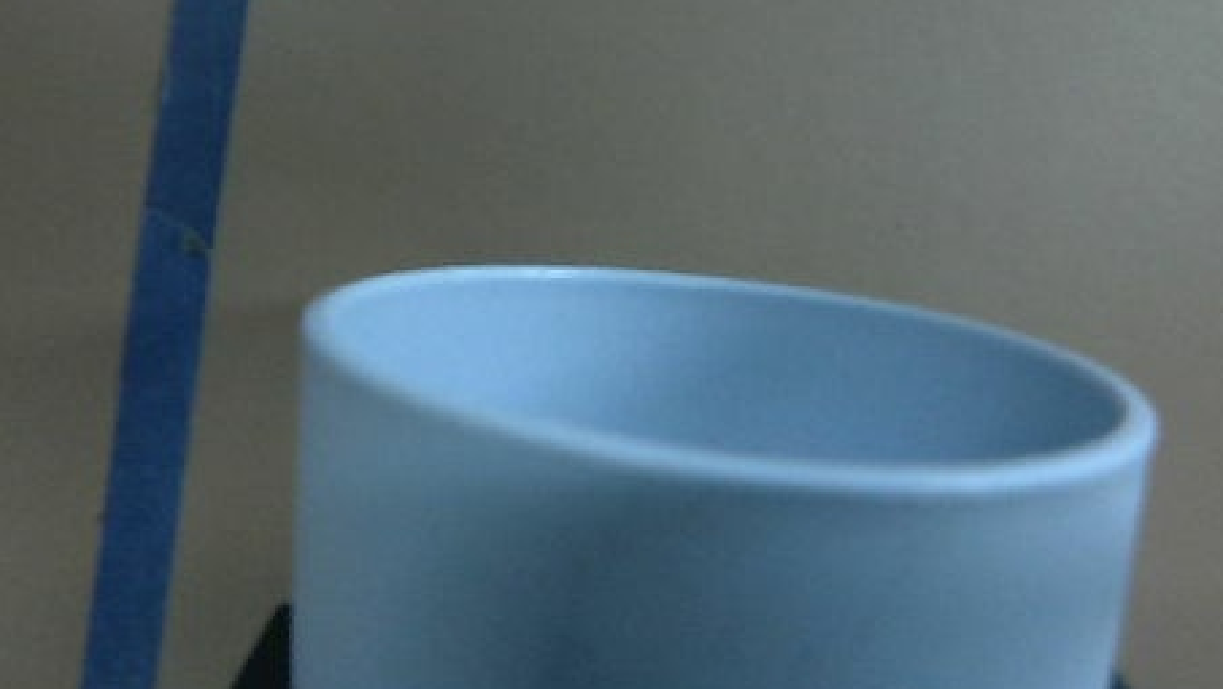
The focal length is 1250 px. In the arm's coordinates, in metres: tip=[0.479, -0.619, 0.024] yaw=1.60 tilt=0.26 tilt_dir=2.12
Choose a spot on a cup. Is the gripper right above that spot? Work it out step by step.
Cup: at (668, 549)
Spot straight below the gripper: (599, 583)
Error right in the image ≈ -0.017 m, ignoring height (the point only appears right of the landing spot because of the viewpoint)
Error up in the image ≈ 0.030 m
Image right, in the arm's axes = (cos(yaw), sin(yaw)) = (cos(1.60), sin(1.60)) = (-0.029, 1.000)
Image up, in the arm's axes = (-sin(yaw), cos(yaw)) = (-1.000, -0.029)
Move = error right · image right + error up · image up = -0.017 · (-0.029, 1.000) + 0.030 · (-1.000, -0.029) = (-0.030, -0.018) m
New position = tip + move = (0.479, -0.619) + (-0.030, -0.018) = (0.449, -0.637) m
Distance to move = √((-0.030)² + (-0.018)²) = 0.035 m
Lined up (within 0.02 m)? 0.035 ≥ 0.02, so no
